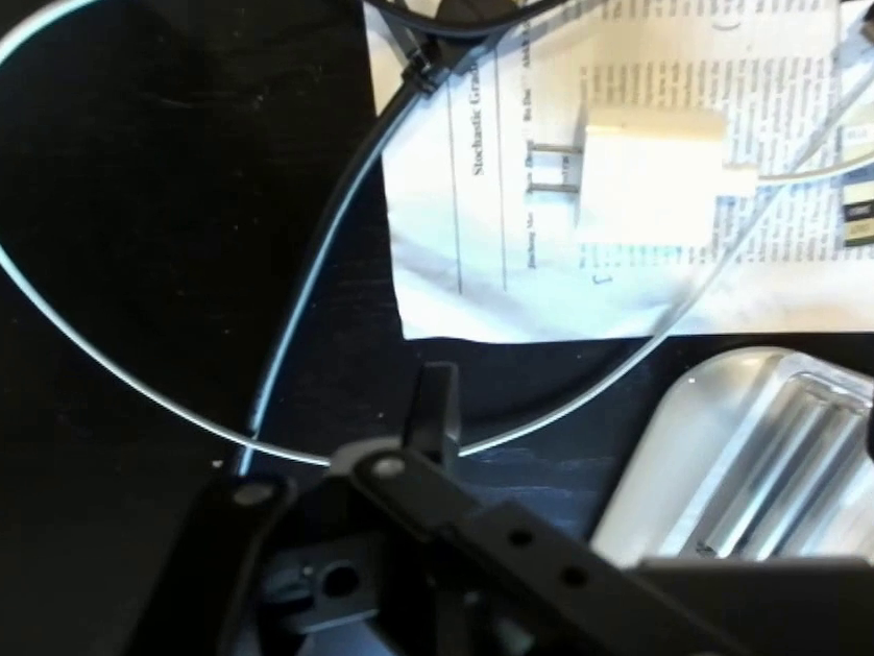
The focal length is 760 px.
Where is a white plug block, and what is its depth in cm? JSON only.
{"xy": [658, 174], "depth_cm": 26.0}
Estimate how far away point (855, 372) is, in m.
0.297
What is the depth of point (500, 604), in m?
0.086
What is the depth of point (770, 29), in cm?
24.7
